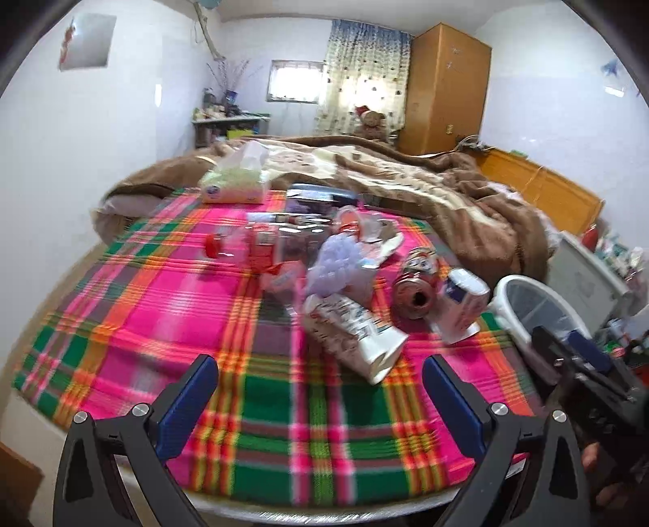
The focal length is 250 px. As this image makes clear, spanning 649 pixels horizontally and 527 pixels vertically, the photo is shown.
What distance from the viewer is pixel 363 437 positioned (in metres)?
0.150

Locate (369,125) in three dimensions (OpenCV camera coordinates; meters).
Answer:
(0.502, -1.686, 2.226)

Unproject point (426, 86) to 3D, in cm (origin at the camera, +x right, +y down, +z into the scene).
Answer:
(93.2, -175.2, 155.1)

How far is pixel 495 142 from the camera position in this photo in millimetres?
1436

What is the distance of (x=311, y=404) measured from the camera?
0.169 meters

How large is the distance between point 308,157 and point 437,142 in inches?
51.82

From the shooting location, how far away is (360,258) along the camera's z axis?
0.573 ft

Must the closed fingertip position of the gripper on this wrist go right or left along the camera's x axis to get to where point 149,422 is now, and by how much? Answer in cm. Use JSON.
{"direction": "left", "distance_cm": 5.5}

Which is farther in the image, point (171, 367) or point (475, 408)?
point (171, 367)

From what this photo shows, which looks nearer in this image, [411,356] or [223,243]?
[411,356]

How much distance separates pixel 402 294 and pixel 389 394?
10.7 cm

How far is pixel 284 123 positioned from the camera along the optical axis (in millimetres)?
2293

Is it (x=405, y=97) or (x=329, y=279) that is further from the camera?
(x=405, y=97)

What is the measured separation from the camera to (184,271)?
0.275 metres

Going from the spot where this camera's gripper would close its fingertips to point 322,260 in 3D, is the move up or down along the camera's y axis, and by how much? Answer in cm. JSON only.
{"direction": "up", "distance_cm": 5.1}

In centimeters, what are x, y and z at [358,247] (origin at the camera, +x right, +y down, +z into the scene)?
(2.6, -2.6, 17.5)

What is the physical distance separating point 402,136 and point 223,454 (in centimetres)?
280.8

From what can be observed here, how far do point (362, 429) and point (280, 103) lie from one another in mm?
2910

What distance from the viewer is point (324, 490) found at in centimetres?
11.5

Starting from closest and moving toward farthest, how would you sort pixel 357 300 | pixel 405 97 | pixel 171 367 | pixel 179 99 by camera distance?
1. pixel 171 367
2. pixel 357 300
3. pixel 179 99
4. pixel 405 97

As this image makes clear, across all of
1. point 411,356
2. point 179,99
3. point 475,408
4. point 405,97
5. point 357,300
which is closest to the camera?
point 475,408

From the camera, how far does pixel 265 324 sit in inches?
8.98

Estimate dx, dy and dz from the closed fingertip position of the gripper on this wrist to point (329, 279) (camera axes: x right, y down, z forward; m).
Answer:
(0.005, -0.038, 0.042)

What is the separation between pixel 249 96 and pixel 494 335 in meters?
2.948

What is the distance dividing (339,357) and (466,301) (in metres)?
0.136

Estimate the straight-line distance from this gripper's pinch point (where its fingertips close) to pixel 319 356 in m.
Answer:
0.080

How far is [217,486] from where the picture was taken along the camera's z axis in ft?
0.348
